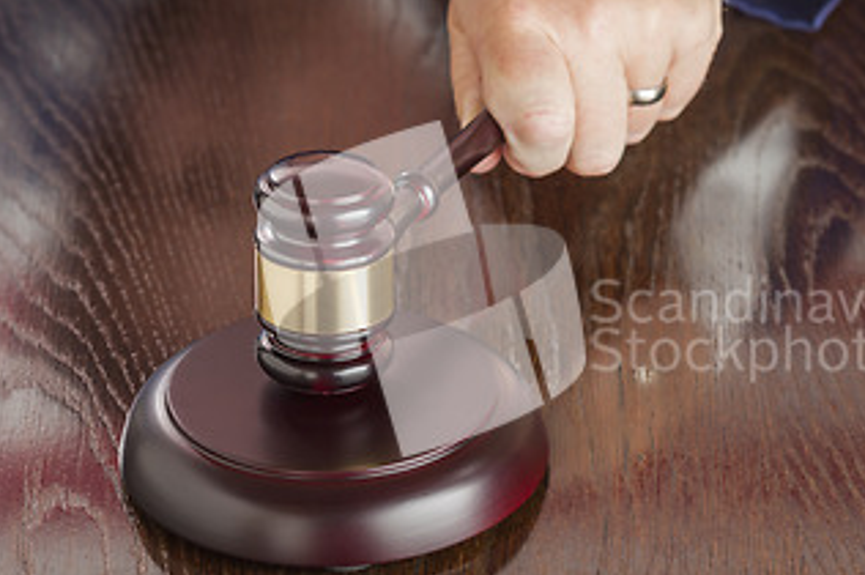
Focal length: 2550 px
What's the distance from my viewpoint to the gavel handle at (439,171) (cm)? 69.2 cm from the camera.
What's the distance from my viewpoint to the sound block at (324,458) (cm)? 64.2 cm from the camera.
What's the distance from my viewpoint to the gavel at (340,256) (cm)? 64.6 cm from the camera.
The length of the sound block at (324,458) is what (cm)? Roughly 10.7 cm.
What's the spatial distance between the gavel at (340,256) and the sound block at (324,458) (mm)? Just about 51 mm.
